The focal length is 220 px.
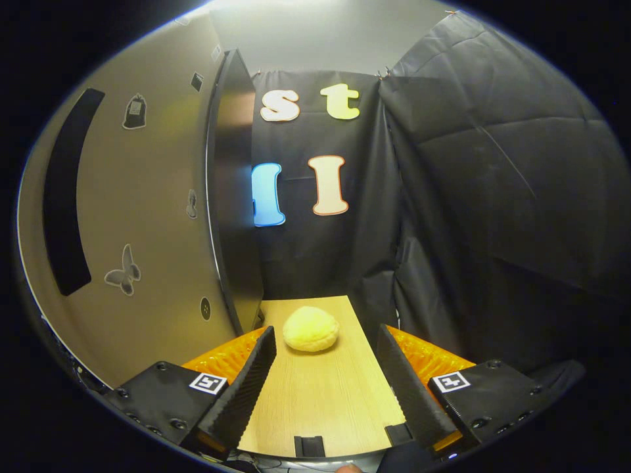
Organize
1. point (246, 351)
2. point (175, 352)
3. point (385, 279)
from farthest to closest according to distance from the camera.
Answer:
point (385, 279) → point (175, 352) → point (246, 351)

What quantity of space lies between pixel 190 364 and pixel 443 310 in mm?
788

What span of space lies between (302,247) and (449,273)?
1.937 ft

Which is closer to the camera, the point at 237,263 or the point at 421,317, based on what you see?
the point at 237,263

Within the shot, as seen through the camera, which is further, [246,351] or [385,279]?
[385,279]

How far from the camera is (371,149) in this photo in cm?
82.4

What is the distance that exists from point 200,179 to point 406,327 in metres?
0.939

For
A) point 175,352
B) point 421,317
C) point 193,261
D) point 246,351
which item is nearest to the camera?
point 246,351

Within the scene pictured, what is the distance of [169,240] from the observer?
213 mm

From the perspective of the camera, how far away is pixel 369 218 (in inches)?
34.22

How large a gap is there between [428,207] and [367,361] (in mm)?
581

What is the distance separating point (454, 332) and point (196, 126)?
3.053 feet

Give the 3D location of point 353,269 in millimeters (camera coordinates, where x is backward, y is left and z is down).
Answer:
(-920, -171, 167)

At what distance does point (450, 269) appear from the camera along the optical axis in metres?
0.561

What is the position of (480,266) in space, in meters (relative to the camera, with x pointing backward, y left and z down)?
(-0.426, -0.440, 0.089)

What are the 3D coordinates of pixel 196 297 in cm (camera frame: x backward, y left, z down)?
(-25.7, 17.6, 9.9)

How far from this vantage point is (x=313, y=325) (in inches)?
20.14

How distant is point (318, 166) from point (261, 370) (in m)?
0.843

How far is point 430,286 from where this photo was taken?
0.697m

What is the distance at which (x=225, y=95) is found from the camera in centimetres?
30.0

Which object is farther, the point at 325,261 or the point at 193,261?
the point at 325,261

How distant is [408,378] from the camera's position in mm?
70

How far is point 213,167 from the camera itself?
1.032 feet
